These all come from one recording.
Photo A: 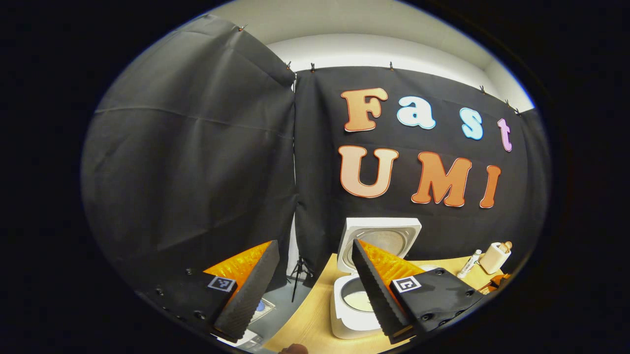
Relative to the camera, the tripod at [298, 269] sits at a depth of 45.9 inches.
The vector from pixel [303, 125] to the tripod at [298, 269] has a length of 51.6 inches.
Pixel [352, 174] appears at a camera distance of 35.2 inches.
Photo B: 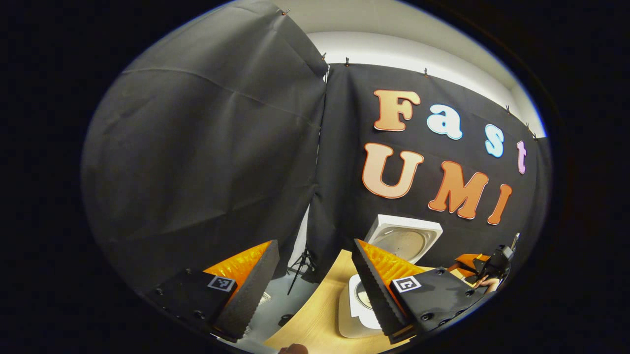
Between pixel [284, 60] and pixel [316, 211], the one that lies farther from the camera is pixel [316, 211].
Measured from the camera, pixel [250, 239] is 23.2 inches away.
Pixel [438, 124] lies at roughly 25.3 inches from the camera.
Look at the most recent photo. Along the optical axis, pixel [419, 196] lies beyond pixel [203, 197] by 15.4 inches.
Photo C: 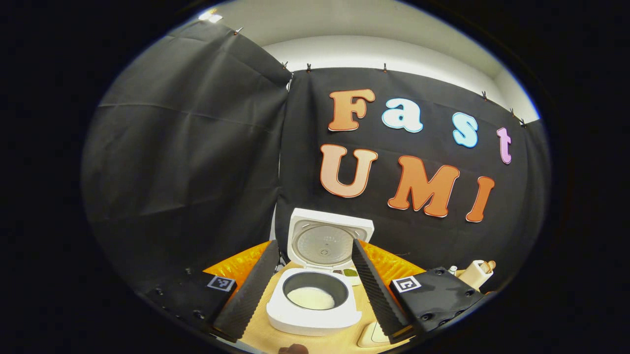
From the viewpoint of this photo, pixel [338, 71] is 33.4 inches away.
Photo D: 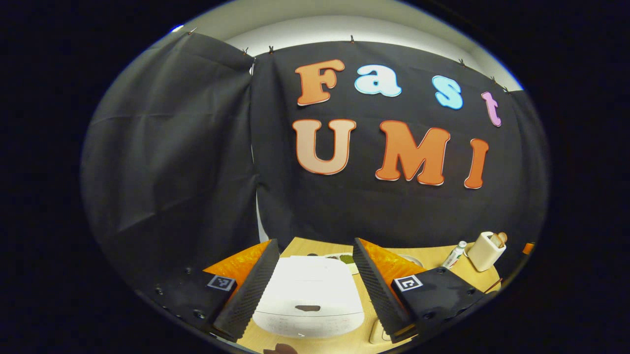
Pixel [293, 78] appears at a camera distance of 28.4 inches.
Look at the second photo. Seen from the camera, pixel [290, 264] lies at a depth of 49.1 inches.
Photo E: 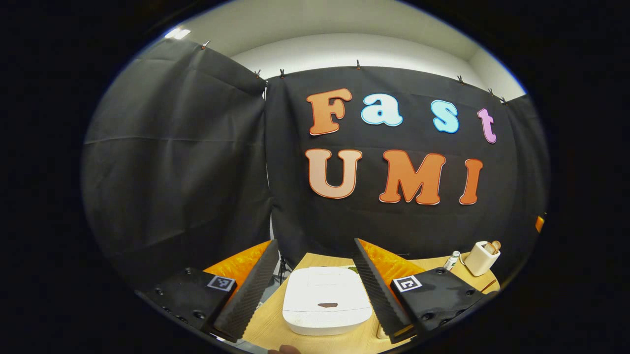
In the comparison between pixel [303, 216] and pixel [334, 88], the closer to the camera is pixel [334, 88].
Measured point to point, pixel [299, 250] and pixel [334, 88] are 52.8 inches apart.
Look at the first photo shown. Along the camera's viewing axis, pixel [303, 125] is 37.9 inches out.
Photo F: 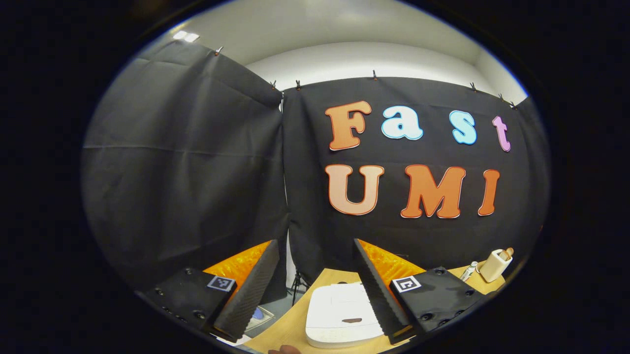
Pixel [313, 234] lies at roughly 41.0 inches from the camera.
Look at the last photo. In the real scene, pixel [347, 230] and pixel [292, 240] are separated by 16.4 inches, point to point.
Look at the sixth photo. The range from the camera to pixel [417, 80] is 25.6 inches.
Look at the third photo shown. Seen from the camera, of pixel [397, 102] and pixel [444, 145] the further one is pixel [397, 102].
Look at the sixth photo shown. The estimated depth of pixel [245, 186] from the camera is 28.9 inches.
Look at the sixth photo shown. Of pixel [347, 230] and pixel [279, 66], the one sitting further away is pixel [279, 66].
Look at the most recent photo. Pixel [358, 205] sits 33.6 inches from the camera.
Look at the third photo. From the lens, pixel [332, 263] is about 18.4 inches away.
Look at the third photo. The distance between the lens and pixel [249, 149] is 31.1 inches.
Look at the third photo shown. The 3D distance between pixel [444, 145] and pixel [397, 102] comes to 15.0 inches.
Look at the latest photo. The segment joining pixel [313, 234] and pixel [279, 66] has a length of 64.9 inches.
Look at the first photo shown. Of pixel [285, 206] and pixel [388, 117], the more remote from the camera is pixel [285, 206].
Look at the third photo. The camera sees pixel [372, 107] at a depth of 30.9 inches.
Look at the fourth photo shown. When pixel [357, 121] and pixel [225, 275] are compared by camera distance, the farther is pixel [357, 121].
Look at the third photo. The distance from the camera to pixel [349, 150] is 33.8 inches.
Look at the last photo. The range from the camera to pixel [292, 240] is 41.5 inches.
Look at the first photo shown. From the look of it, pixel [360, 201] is 35.3 inches from the camera.
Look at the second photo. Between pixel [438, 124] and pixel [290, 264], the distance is 65.9 inches.
